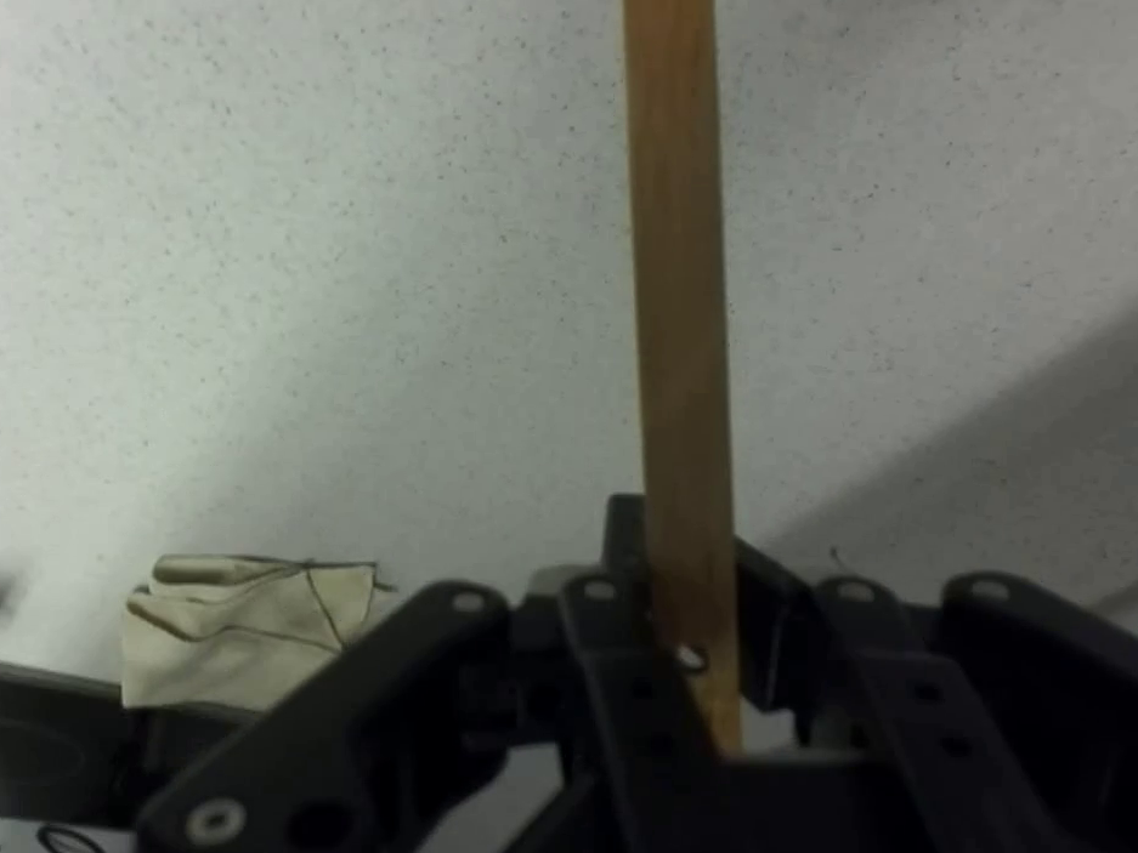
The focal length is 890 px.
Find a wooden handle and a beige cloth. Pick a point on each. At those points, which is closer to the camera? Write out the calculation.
Wooden handle: at (685, 602), depth ~ 12.8 cm
Beige cloth: at (237, 623), depth ~ 58.0 cm
Compare the depths: 12.8 < 58.0
Closer: wooden handle
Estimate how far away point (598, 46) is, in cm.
30.8
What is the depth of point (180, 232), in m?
0.355
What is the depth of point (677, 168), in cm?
11.0
